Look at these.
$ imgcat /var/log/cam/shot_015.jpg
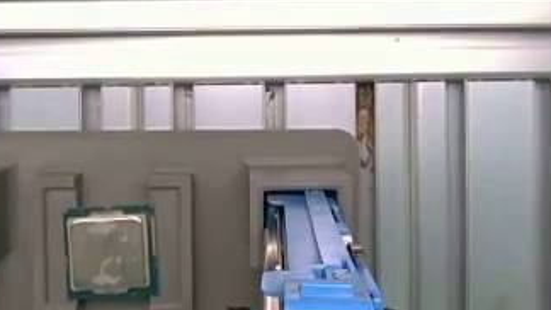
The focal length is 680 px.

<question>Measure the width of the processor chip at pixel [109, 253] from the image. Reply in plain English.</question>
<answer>A gripper closing on the processor chip at pixel [109, 253] needs an opening of about 3.6cm.</answer>
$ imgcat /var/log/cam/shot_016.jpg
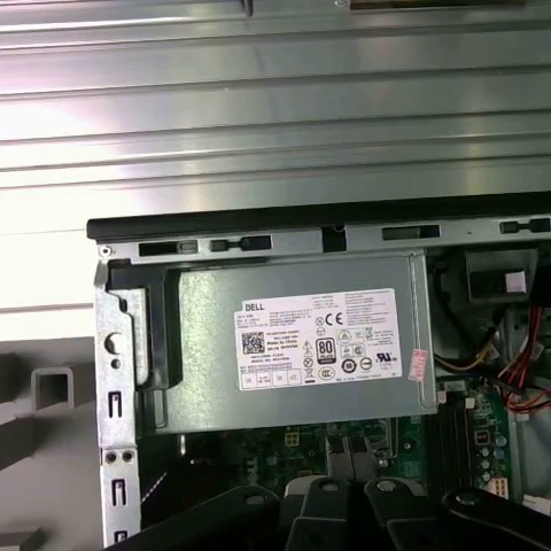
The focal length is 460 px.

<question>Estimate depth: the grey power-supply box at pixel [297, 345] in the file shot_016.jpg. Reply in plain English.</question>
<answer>The grey power-supply box at pixel [297, 345] in the file shot_016.jpg sits 21.5cm from the camera.</answer>
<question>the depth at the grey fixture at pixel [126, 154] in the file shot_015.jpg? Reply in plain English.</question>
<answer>The distance from the camera to the grey fixture at pixel [126, 154] in the file shot_015.jpg is 28.2cm.</answer>
